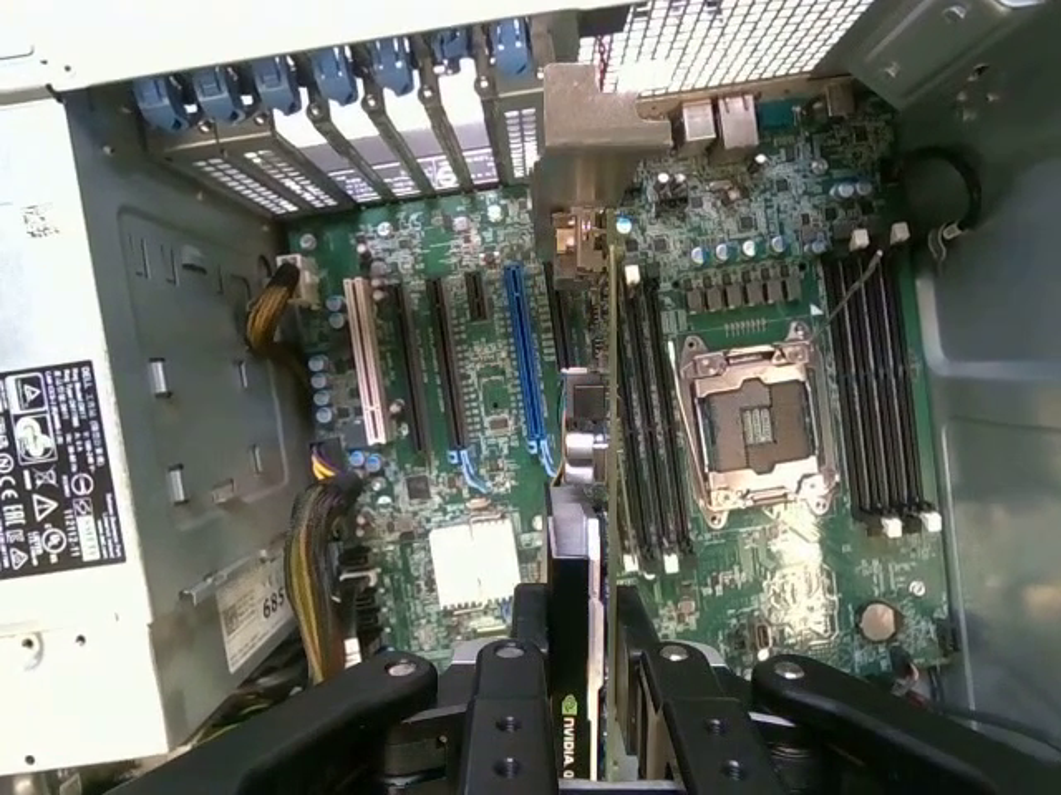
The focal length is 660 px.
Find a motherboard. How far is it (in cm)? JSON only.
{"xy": [804, 567], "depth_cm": 34.6}
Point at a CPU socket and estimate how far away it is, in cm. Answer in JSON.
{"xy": [753, 404], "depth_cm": 34.1}
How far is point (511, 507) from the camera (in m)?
0.348
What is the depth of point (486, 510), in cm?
34.8
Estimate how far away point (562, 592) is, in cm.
14.7
